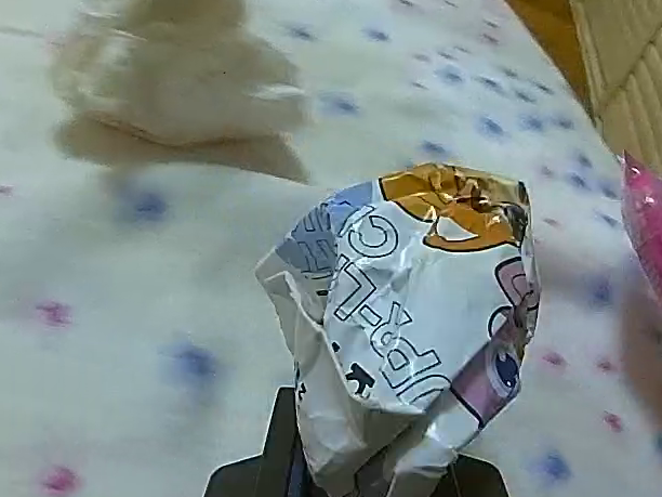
- Which direction, right or left in the image, do you nudge the white tissue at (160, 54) to move it nearer the white printed wrapper?
- Right.
- Suppose a fan blew on the white tissue from the side that faces away from the centre of the picture. Which way would it get pushed, right or left?
- Right.
- Would an on-camera flash light the white printed wrapper more strongly than the white tissue?
- Yes.
- A scan reads the image's pixels row by row starting from the bottom. Which does it reach first, the white printed wrapper or the white tissue?
- The white printed wrapper.
